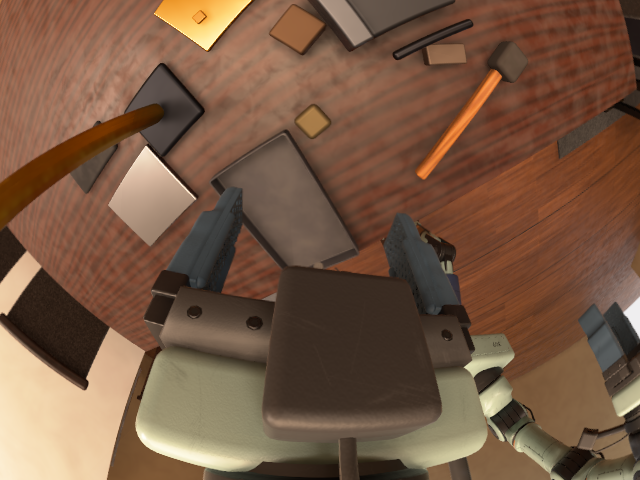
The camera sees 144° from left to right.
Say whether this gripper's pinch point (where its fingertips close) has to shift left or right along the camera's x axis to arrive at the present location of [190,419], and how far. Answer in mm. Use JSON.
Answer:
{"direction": "left", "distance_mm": 27}

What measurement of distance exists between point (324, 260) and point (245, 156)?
0.24 meters

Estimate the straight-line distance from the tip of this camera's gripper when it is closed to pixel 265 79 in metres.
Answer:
0.25

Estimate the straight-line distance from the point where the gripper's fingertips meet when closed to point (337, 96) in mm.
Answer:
230

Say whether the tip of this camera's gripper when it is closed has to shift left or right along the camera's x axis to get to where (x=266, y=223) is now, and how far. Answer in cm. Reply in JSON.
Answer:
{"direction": "left", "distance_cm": 8.9}

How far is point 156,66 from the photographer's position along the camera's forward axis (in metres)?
0.26

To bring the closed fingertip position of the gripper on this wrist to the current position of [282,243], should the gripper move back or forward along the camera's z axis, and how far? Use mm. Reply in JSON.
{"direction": "forward", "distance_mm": 291}

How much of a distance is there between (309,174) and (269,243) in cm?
15.0

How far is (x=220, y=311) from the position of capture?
67 millimetres

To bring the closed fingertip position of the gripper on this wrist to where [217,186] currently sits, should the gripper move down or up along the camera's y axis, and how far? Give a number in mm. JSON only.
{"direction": "up", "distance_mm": 69}

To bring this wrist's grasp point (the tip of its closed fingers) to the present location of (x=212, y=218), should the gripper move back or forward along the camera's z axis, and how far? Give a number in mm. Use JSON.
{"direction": "back", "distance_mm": 44}

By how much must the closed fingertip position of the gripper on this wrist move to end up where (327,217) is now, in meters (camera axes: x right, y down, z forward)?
(0.013, -0.023, 0.258)

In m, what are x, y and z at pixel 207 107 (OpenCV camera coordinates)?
(-0.160, -0.188, 0.304)

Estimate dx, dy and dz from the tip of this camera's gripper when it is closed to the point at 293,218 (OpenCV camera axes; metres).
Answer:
(-0.042, -0.022, 0.259)

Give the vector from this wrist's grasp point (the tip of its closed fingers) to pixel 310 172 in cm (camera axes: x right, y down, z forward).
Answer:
(-1.2, -8.0, 18.8)

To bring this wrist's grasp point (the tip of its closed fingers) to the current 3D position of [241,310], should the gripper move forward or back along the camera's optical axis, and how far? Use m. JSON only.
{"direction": "back", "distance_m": 0.089}

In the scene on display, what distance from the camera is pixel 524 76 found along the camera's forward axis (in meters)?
0.25

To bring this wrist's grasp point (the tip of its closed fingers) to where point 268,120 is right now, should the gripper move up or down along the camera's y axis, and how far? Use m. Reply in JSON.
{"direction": "up", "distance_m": 0.152}

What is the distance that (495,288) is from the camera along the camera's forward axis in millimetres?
1691

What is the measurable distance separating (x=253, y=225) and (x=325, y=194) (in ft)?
0.45
